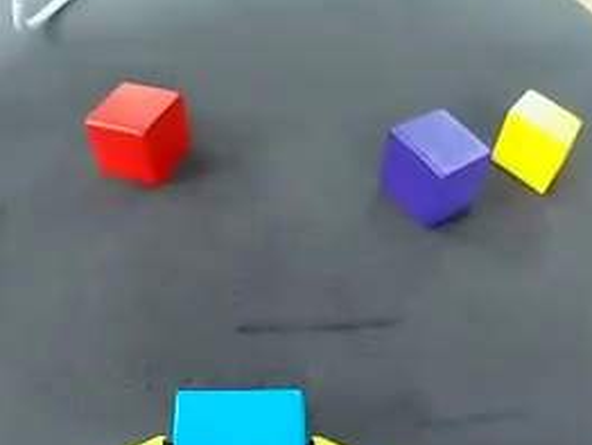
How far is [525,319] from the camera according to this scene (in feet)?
0.523

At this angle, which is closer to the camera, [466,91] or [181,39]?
[466,91]

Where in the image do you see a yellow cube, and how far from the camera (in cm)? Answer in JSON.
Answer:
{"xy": [536, 141], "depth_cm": 19.1}

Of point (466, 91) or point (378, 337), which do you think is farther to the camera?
point (466, 91)

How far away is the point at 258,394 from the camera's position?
106 mm

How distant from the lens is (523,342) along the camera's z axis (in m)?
0.153

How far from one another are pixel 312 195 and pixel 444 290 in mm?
65

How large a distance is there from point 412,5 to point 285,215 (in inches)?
9.23

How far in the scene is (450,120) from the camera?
0.183 m

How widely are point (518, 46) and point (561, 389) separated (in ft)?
0.828

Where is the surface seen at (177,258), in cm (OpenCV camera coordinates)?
(-4.3, 1.3, 17.1)

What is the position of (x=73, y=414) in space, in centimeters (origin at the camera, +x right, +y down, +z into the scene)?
(-7.0, 6.0, 13.0)

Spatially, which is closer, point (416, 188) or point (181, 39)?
point (416, 188)

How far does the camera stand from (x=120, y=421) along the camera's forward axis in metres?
0.130

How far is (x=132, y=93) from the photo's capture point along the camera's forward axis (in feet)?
0.621

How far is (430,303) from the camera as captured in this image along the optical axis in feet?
0.533

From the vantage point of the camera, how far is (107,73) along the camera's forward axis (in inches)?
10.06

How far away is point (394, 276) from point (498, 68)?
18.5 cm

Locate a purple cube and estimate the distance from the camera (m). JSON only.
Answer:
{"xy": [434, 166], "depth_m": 0.167}
